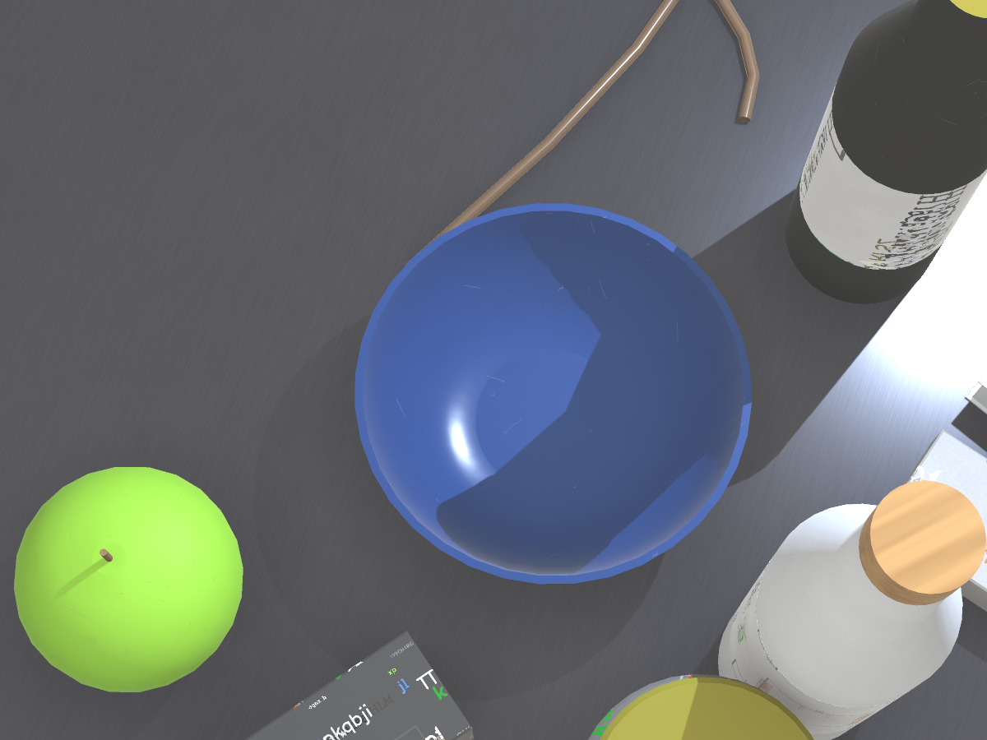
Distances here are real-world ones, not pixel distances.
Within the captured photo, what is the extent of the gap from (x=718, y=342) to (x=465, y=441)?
0.343ft

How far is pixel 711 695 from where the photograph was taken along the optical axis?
0.608 metres

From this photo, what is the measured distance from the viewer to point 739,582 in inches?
28.74

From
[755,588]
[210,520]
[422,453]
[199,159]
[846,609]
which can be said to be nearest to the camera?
[846,609]

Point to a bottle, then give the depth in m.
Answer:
(857, 606), 0.539 m

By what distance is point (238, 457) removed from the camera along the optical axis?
0.745 meters

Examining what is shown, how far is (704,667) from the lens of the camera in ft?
2.365

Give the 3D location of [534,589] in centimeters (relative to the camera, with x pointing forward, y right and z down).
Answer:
(73.0, 1.5, 8.3)

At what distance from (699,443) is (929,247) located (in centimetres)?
11.2

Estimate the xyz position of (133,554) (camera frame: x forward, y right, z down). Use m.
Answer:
(0.659, -0.123, 0.063)

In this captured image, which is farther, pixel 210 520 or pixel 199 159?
pixel 199 159

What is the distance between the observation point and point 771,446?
2.446 ft

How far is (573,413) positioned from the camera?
0.745 meters

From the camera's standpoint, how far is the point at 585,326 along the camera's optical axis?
75.3cm

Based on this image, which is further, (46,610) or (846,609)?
(46,610)

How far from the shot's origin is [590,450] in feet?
2.431

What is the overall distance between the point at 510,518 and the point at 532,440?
0.033 meters

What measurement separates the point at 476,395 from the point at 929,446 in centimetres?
17.6
